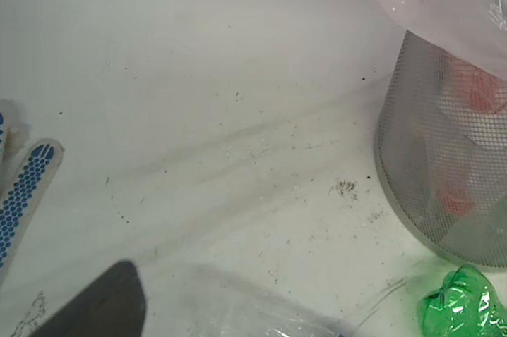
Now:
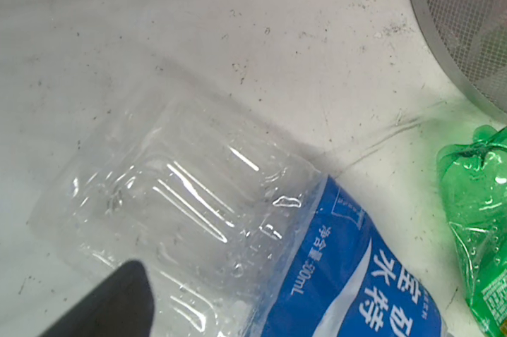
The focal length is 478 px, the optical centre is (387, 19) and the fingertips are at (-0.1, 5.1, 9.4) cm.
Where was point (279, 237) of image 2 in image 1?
out of view
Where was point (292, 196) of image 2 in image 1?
out of view
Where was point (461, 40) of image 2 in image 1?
[421, 214]
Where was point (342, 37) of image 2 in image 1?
[338, 232]
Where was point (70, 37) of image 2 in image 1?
[168, 279]
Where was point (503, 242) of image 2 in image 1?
out of view
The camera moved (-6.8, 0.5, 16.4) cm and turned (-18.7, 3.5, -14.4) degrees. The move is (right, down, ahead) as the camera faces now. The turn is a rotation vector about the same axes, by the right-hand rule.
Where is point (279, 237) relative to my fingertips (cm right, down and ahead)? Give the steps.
In image 1: out of view, so can't triangulate
Depth: about 23.3 cm
Right of the camera: about -5.3 cm
Down from the camera: about 10.0 cm
Offset = (right, down, depth) - fingertips = (-5.3, 10.0, 23.3) - (-0.1, 5.1, 9.4) = (-5.2, 4.9, 13.9) cm
Would the fingertips close on that exact spot? no
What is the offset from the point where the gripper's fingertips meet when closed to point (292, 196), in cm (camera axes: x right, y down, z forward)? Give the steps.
In image 1: out of view, so can't triangulate
Depth: about 24.1 cm
Right of the camera: about -4.8 cm
Down from the camera: about 8.4 cm
Offset = (right, down, depth) - fingertips = (-4.8, 8.4, 24.1) - (-0.1, 5.1, 9.4) = (-4.7, 3.3, 14.7) cm
Would the fingertips close on that exact spot? no
